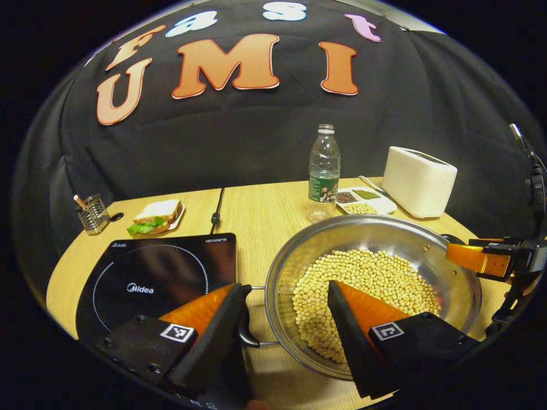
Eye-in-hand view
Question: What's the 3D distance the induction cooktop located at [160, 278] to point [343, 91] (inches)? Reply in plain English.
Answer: Best guess: 29.2 inches.

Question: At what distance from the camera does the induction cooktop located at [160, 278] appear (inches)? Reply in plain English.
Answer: Close to 7.6 inches.

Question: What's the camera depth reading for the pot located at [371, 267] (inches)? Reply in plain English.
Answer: It's about 9.3 inches away.

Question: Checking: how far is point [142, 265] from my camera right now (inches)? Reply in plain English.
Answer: Depth: 8.3 inches.

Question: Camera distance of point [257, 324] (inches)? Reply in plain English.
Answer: 7.2 inches from the camera.

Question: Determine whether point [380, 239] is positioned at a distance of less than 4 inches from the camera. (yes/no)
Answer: No

